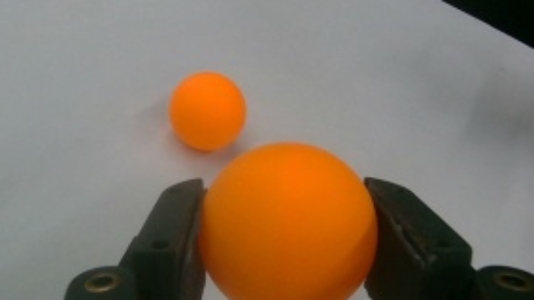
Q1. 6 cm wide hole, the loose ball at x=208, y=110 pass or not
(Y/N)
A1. Y

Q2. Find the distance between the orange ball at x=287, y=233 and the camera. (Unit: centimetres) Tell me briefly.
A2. Roughly 6.8 cm.

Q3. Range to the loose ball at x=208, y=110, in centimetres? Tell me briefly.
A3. That's 19.7 cm.

